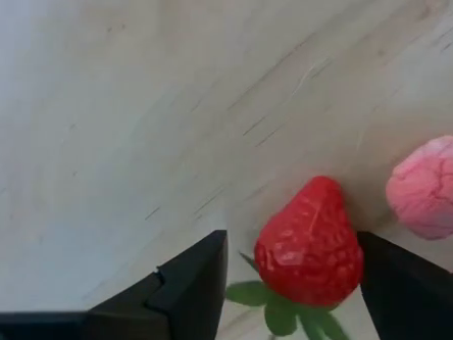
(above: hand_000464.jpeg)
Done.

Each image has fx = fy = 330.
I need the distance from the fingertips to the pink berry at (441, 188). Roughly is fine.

About 47 millimeters.

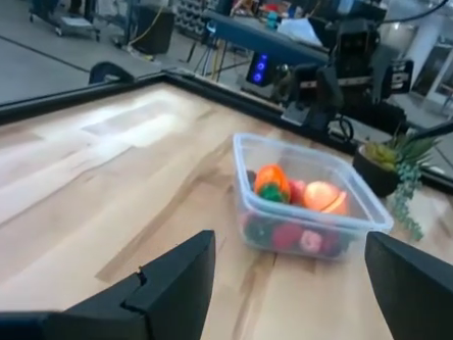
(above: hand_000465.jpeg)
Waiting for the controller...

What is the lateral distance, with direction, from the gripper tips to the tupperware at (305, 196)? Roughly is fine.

Right 39 millimeters.

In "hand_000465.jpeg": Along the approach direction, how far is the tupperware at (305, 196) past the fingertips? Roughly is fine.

About 261 millimeters.

